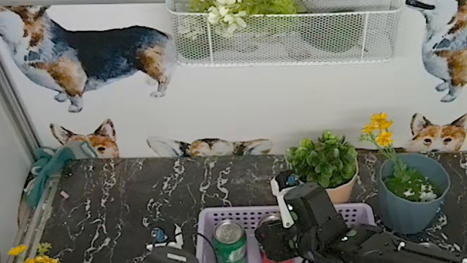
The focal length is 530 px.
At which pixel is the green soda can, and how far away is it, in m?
(230, 242), 0.958 m
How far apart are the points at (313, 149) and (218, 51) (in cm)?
26.8
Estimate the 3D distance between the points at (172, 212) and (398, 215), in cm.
47.8
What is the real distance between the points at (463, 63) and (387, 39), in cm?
22.4
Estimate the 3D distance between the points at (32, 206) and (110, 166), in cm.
19.5
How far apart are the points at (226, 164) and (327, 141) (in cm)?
29.3
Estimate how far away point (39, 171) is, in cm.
120.6
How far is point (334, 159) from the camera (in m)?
1.04
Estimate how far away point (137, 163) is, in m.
1.24
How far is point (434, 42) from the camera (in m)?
1.06
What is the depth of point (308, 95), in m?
1.15
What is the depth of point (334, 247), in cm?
73.7
